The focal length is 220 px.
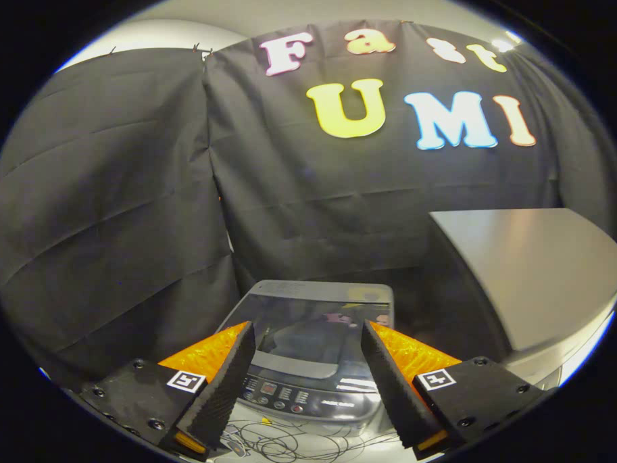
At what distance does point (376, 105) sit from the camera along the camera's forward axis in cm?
70.8

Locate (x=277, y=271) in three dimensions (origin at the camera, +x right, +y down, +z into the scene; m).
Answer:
(-0.141, 0.207, 0.969)

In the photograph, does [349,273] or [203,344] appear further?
[349,273]

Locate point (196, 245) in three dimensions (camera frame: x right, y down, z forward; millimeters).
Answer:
(-443, 63, 783)

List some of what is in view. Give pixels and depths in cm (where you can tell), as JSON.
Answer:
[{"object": "washing machine", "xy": [313, 353]}, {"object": "grey table", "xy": [522, 271]}, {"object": "control panel", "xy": [295, 396], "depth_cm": 25.7}]

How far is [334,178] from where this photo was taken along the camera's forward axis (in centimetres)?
85.9

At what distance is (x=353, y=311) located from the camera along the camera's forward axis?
431 mm

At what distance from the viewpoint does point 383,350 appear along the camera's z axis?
0.323ft

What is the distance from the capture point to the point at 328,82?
0.713 m

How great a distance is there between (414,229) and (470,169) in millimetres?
386

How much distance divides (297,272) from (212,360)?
0.898 m

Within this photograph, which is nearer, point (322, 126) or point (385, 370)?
point (385, 370)

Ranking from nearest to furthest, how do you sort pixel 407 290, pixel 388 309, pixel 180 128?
pixel 388 309
pixel 180 128
pixel 407 290

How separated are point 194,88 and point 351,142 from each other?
2.648 ft

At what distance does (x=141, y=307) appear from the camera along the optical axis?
0.566m

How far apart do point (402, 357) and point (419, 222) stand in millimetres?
845

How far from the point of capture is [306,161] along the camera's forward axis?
850 mm

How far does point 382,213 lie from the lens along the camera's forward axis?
85.5cm
